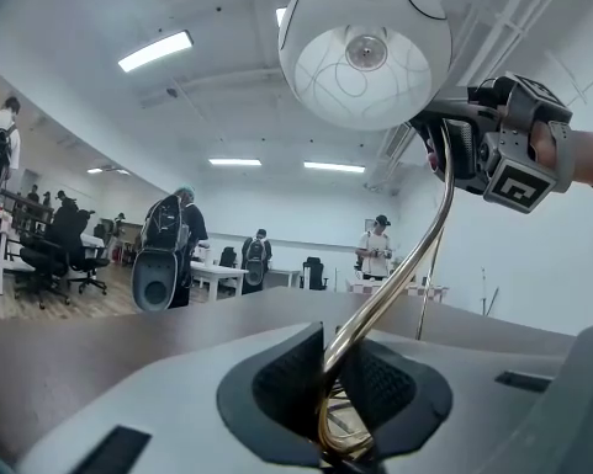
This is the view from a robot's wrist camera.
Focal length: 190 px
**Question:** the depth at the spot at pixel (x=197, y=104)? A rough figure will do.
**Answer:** Approximately 2.90 metres

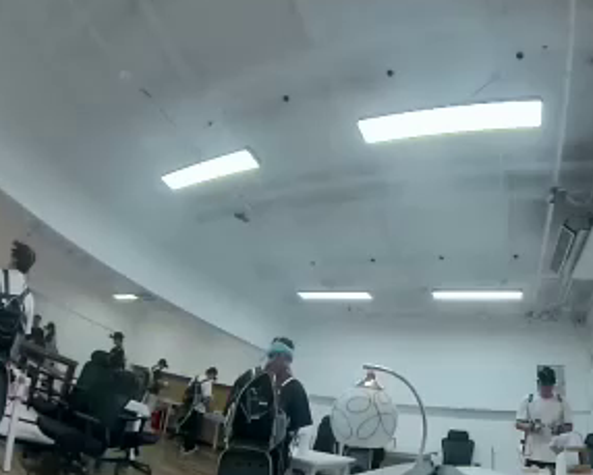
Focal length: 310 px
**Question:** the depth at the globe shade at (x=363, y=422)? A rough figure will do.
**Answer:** Approximately 0.48 metres

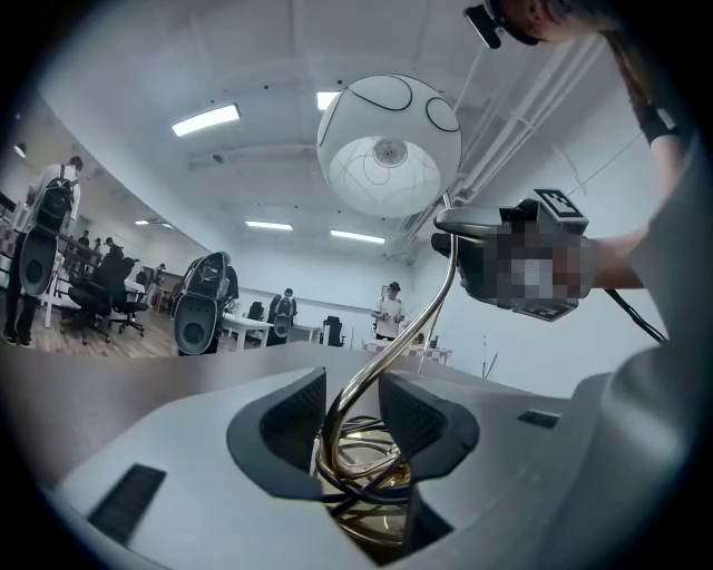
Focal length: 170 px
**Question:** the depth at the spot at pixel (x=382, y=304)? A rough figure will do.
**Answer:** Approximately 2.99 metres

